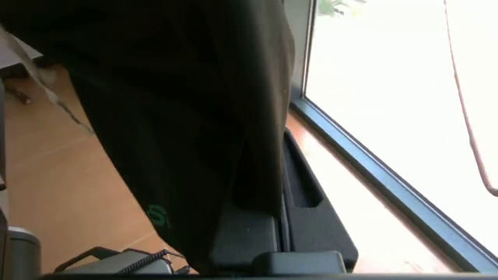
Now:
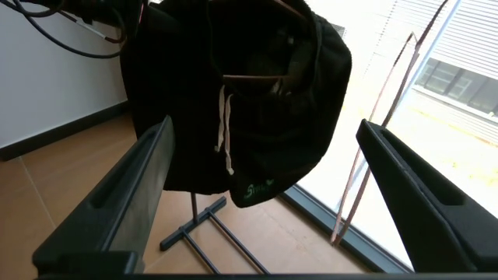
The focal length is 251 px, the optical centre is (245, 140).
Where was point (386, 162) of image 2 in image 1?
on the gripper
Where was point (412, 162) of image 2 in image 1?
on the gripper
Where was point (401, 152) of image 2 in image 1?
on the gripper
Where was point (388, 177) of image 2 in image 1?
on the gripper
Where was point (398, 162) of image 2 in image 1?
on the gripper
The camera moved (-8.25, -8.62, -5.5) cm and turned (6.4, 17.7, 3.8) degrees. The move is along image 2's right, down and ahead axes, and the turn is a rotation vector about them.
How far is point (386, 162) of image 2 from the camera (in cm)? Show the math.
Match in image 1: it moves with the camera, so can't triangulate
Estimated depth ≈ 10.3 cm
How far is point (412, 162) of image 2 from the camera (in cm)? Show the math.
Match in image 1: it moves with the camera, so can't triangulate
Estimated depth ≈ 10.1 cm
